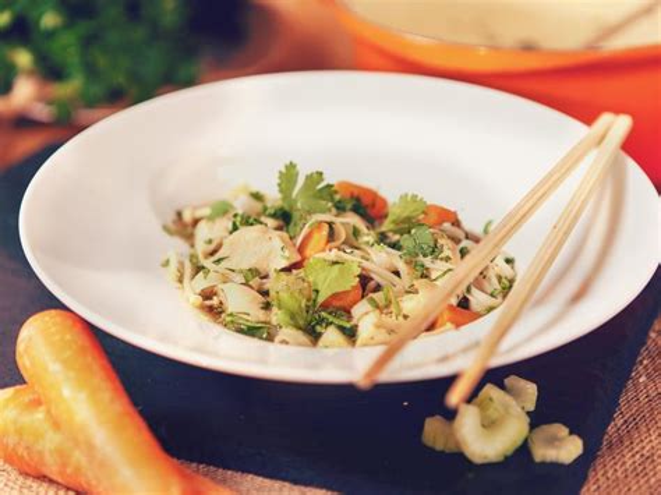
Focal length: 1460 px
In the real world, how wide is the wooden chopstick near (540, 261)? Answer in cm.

0.7

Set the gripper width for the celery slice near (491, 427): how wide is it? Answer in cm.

2.7

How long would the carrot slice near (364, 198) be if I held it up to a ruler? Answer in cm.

3.0

